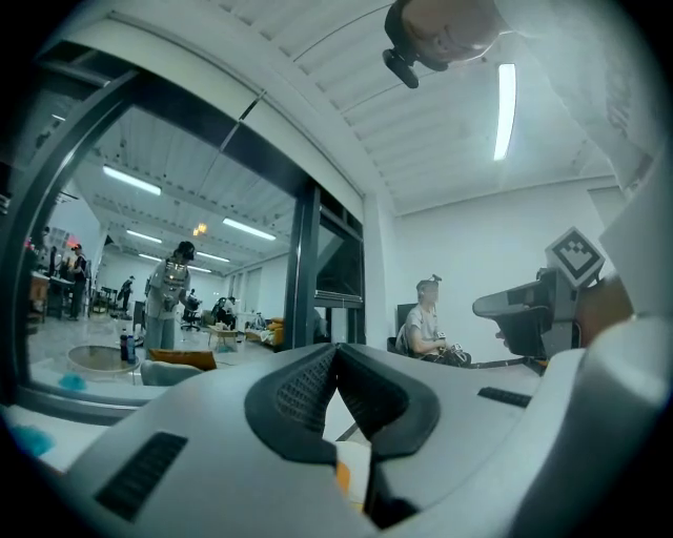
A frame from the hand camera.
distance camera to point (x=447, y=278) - 87.7 in
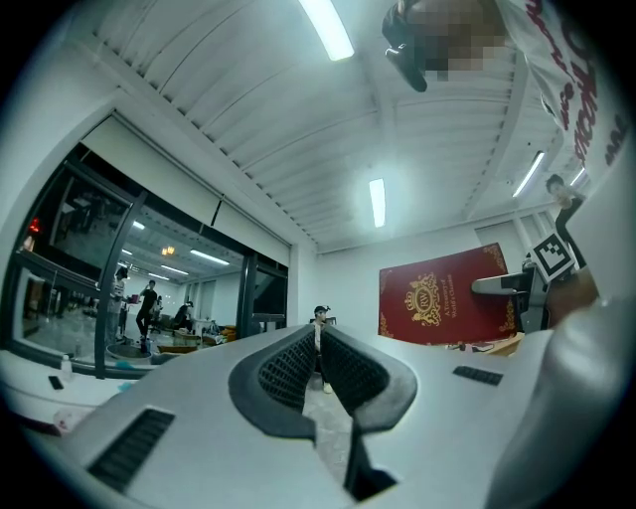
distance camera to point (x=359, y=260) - 143.9 in
